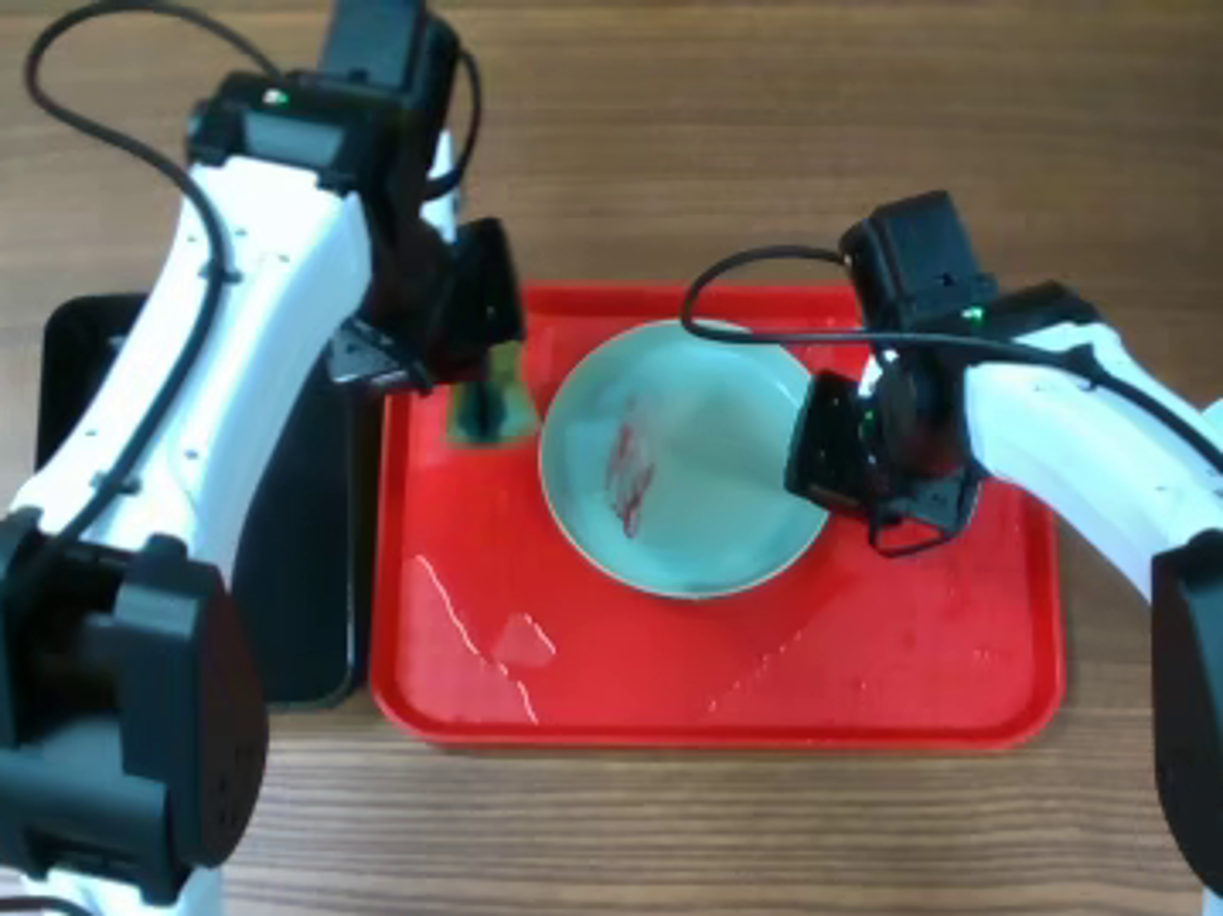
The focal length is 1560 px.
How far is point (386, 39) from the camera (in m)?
0.664
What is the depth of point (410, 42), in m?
0.668
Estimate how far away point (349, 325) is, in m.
0.780
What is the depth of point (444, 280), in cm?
73.5
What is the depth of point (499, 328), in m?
0.763
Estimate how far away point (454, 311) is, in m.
0.757
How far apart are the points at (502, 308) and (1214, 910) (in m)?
0.426
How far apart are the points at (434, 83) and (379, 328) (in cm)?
11.6
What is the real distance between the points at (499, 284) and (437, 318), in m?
0.040
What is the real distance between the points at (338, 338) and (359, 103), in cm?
19.2
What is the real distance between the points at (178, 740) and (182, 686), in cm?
2.2
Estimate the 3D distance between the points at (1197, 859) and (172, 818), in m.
0.351
